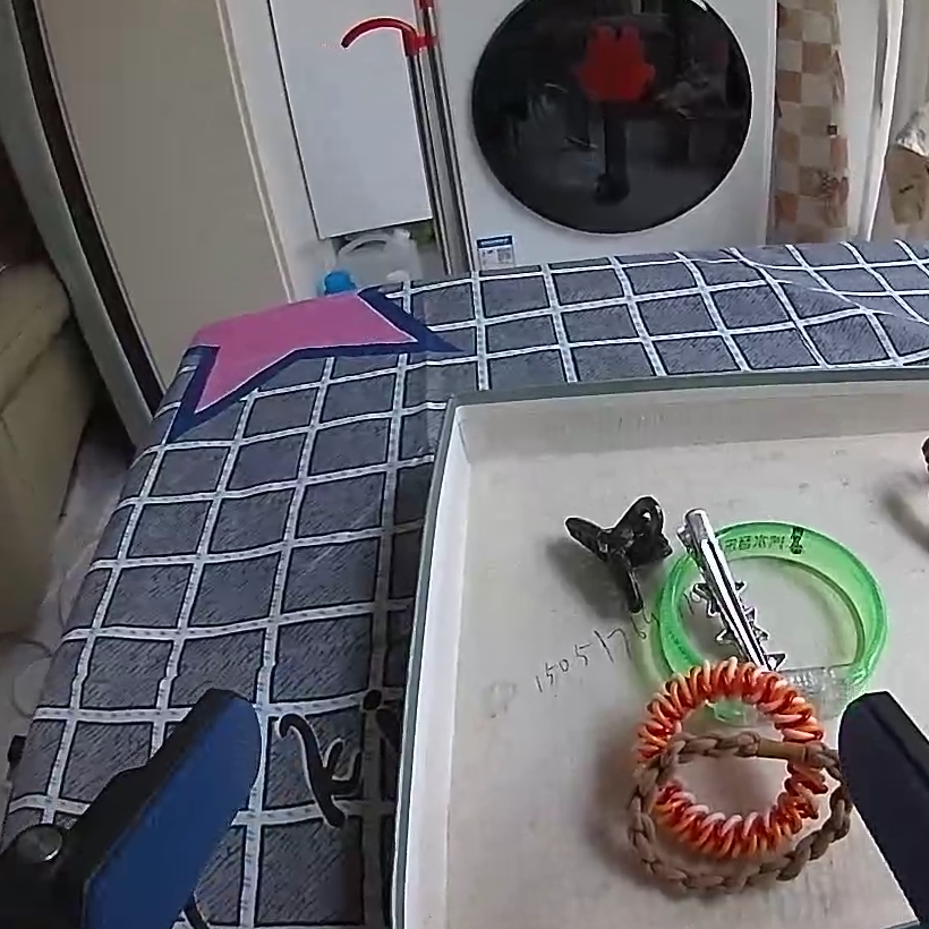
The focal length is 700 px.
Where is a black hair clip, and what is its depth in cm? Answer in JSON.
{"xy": [638, 540], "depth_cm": 23.4}
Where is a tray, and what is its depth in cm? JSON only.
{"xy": [530, 673], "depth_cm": 21.8}
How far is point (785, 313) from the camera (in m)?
0.364
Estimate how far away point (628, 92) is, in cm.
104.2
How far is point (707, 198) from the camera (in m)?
1.202
